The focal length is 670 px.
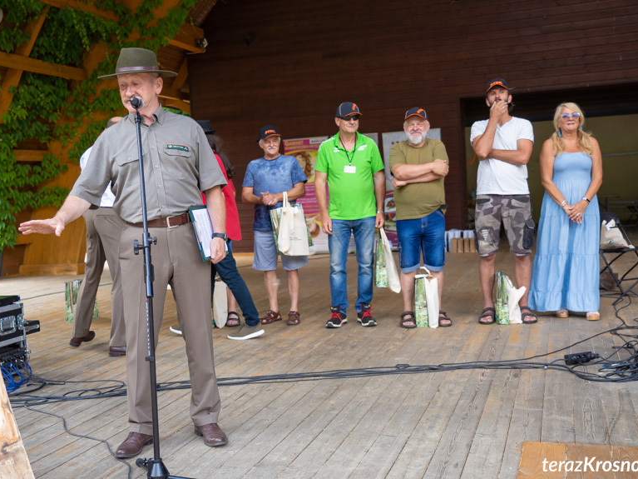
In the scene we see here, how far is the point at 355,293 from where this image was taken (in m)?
6.85

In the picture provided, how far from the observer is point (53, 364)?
14.3 ft

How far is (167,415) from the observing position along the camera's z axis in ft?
10.4

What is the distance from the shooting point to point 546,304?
500cm

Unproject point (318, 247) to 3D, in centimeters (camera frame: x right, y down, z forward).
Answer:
(-1, 14, 1140)

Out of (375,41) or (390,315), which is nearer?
(390,315)

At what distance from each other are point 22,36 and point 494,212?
23.3 ft

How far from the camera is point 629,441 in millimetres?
2586

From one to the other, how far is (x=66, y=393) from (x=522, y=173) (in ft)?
11.0

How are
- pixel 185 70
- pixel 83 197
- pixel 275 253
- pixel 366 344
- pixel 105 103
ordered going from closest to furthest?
pixel 83 197, pixel 366 344, pixel 275 253, pixel 105 103, pixel 185 70

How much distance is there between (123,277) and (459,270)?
601cm

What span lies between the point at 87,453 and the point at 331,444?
1002mm

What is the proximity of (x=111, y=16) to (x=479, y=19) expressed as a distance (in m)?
5.47

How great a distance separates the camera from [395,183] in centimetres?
488

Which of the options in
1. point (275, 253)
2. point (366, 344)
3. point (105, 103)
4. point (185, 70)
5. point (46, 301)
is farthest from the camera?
point (185, 70)

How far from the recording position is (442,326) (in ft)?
16.2

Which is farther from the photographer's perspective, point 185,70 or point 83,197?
point 185,70

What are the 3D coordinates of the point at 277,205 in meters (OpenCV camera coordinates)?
(-0.32, -0.26, 5.15)

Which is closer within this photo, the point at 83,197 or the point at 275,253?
the point at 83,197

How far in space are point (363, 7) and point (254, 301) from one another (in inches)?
246

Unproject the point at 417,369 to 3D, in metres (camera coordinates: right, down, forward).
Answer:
(0.55, 0.73, 3.75)

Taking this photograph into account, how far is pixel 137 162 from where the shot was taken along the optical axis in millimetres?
2708

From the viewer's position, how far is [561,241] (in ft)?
16.2
